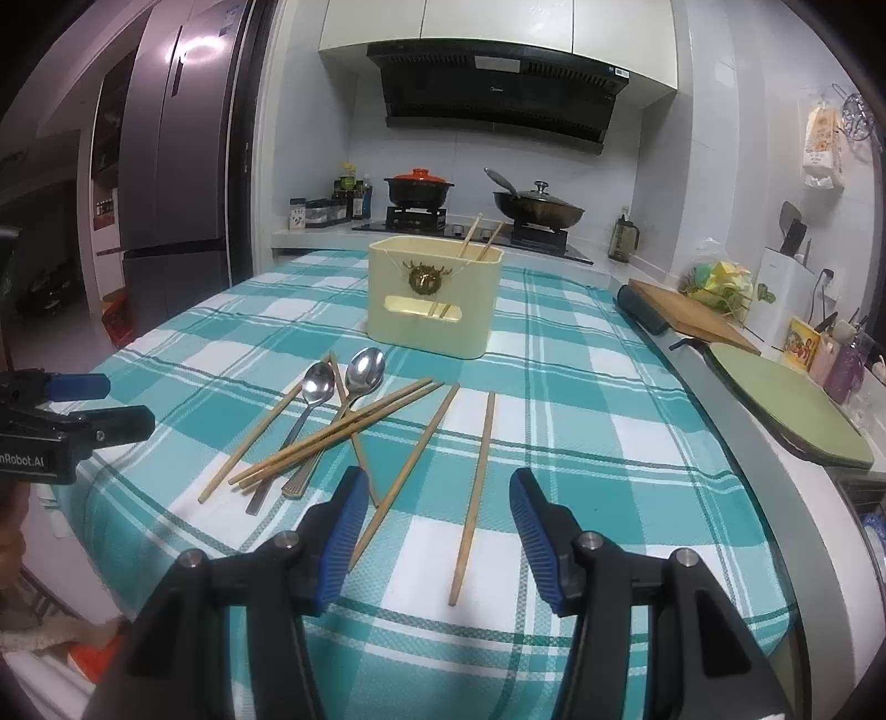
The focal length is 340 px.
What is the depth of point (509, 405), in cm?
34.6
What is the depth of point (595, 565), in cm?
6.5
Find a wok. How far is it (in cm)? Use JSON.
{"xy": [533, 206], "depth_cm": 92.0}
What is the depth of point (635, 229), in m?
1.050
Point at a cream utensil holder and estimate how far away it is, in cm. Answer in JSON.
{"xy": [413, 271], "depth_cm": 37.7}
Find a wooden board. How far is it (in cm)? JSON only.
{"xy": [684, 313], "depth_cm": 49.7}
